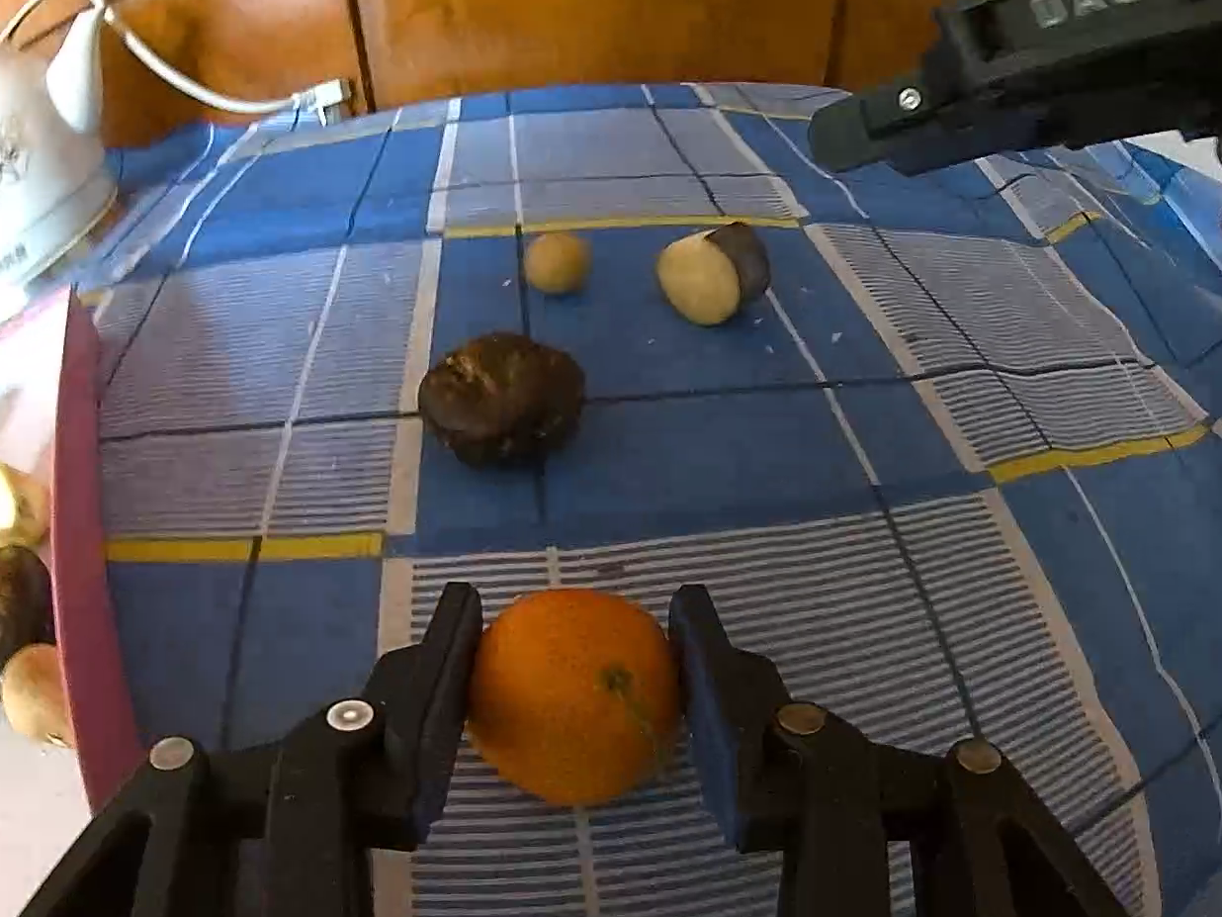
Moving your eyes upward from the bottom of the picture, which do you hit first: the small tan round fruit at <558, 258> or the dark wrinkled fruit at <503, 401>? The dark wrinkled fruit
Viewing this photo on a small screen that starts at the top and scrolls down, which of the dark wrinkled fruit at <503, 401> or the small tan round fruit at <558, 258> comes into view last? The dark wrinkled fruit
